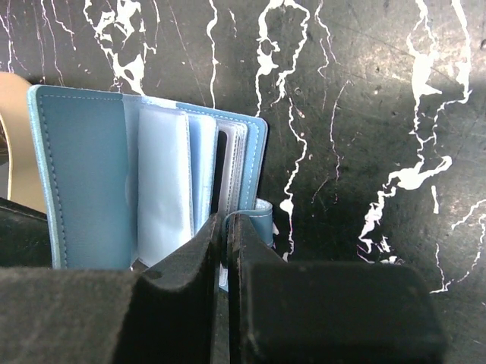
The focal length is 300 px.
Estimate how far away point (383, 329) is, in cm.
3.0
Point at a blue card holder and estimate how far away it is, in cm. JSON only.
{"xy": [125, 161], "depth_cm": 15.2}
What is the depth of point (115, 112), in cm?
13.9
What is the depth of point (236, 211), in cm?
14.9
